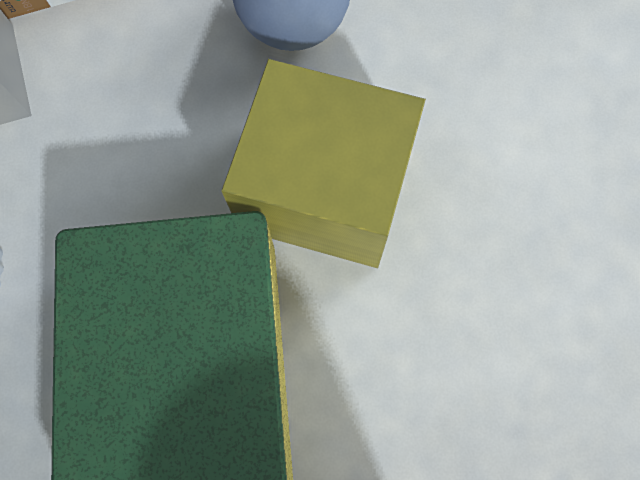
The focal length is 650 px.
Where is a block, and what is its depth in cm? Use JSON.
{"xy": [324, 160], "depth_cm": 19.5}
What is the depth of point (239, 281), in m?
0.189
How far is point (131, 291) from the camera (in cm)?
18.9
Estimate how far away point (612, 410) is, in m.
0.213
